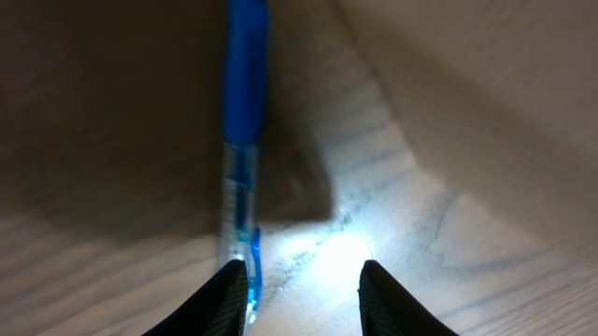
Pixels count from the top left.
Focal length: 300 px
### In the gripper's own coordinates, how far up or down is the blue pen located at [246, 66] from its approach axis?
up by 6.0 cm

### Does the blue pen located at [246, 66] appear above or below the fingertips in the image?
above

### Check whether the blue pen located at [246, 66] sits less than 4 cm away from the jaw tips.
no

